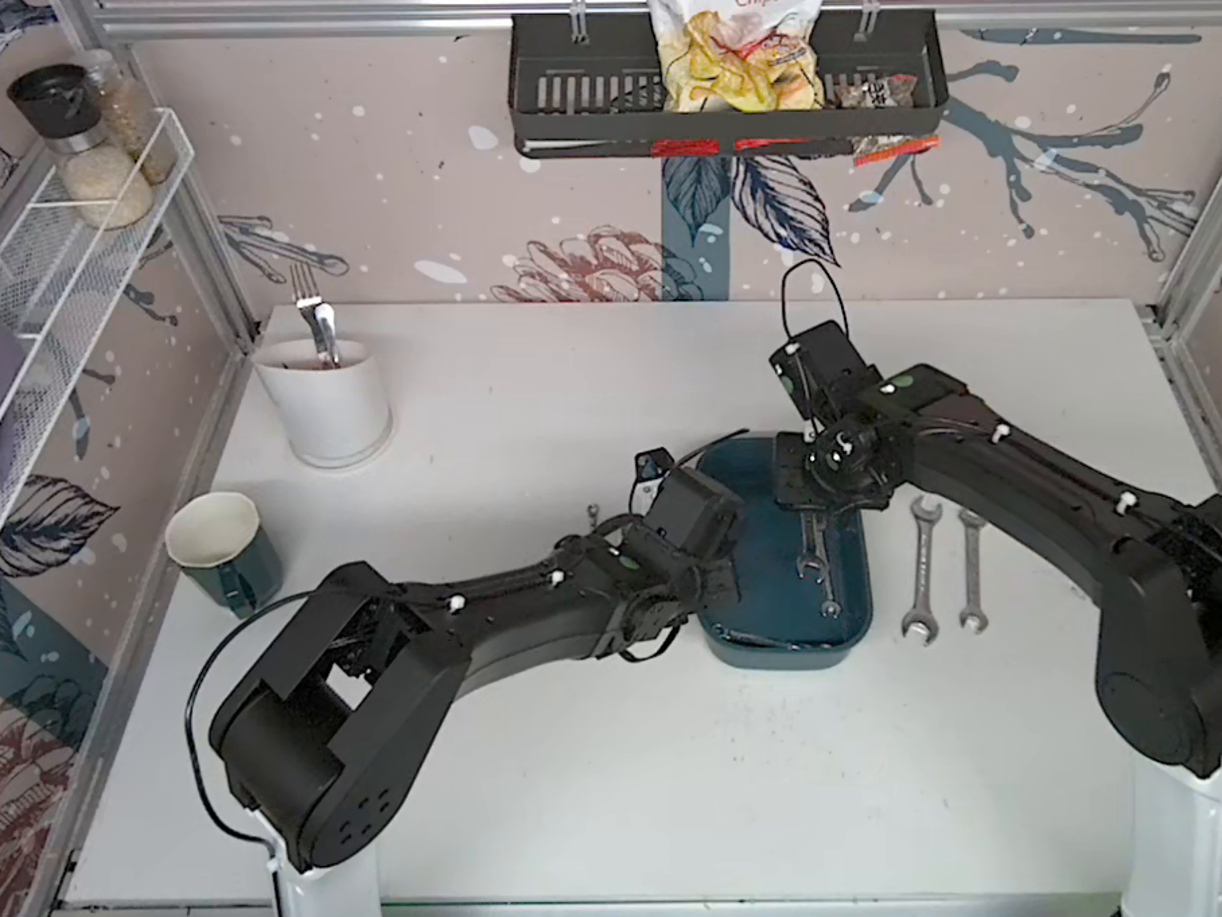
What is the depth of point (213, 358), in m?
1.232
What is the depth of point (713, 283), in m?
1.258
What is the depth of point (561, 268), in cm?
123.7
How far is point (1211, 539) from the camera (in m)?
0.528
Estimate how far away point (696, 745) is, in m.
0.892
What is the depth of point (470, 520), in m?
1.029
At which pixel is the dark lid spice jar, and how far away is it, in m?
(62, 101), 0.793 m
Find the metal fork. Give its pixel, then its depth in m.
(318, 311), 1.077 m
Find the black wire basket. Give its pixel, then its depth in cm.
(582, 84), 96.1 cm
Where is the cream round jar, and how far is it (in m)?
(105, 186), 0.847 m
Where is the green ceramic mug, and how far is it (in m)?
(214, 533), 0.950 m
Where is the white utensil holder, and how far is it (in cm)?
(335, 418), 102.9 cm
